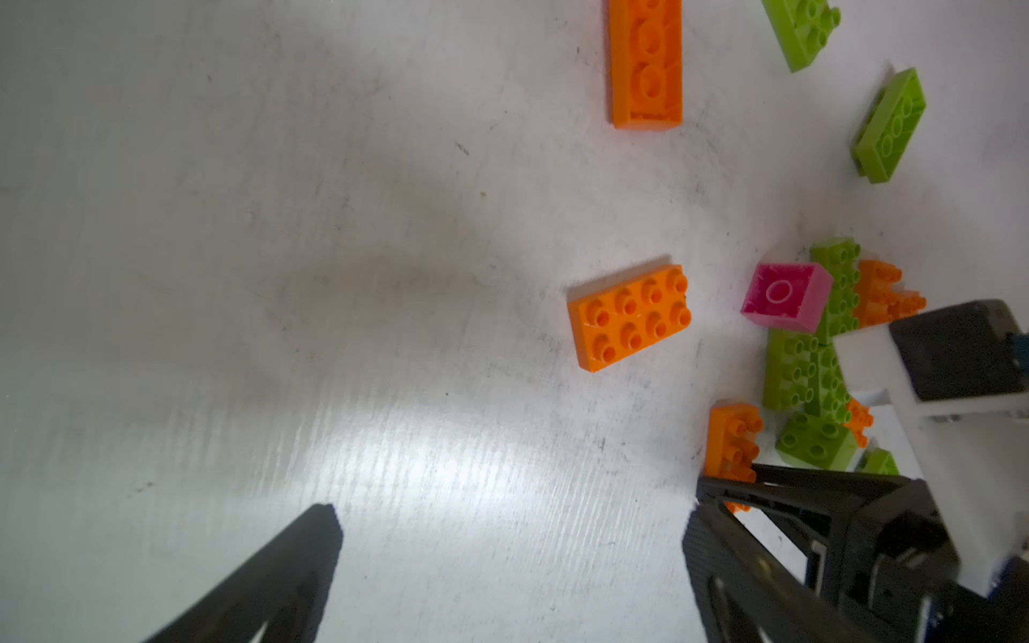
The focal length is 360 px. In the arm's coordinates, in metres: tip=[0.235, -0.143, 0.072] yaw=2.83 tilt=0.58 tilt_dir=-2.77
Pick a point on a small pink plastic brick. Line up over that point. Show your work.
Small pink plastic brick: pixel (788, 296)
Going straight down, the gripper lands at: (446, 434)
Error right in the image ≈ 0.186 m
Error up in the image ≈ 0.052 m
Image right, in the arm's axes = (cos(yaw), sin(yaw)) = (cos(2.83), sin(2.83)) = (-0.952, 0.307)
Image up, in the arm's axes = (-sin(yaw), cos(yaw)) = (-0.307, -0.952)
Move = error right × image right + error up × image up = 0.186 × (-0.952, 0.307) + 0.052 × (-0.307, -0.952) = (-0.193, 0.008) m
Target = tip + move = (0.235, -0.143) + (-0.193, 0.008) = (0.042, -0.135) m
Length of the move = √((-0.193)² + 0.008²) = 0.193 m
Lined up already (within 0.02 m)? 0.193 ≥ 0.02, so no
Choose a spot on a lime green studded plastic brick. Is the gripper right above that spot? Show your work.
Lime green studded plastic brick: pixel (898, 108)
Going straight down, the gripper lands at: (446, 434)
Error right in the image ≈ 0.302 m
Error up in the image ≈ 0.165 m
Image right, in the arm's axes = (cos(yaw), sin(yaw)) = (cos(2.83), sin(2.83)) = (-0.952, 0.307)
Image up, in the arm's axes = (-sin(yaw), cos(yaw)) = (-0.307, -0.952)
Move = error right × image right + error up × image up = 0.302 × (-0.952, 0.307) + 0.165 × (-0.307, -0.952) = (-0.338, -0.064) m
Target = tip + move = (0.235, -0.143) + (-0.338, -0.064) = (-0.103, -0.207) m
Length of the move = √((-0.338)² + (-0.064)²) = 0.344 m
Lined up (within 0.02 m)? 0.344 ≥ 0.02, so no
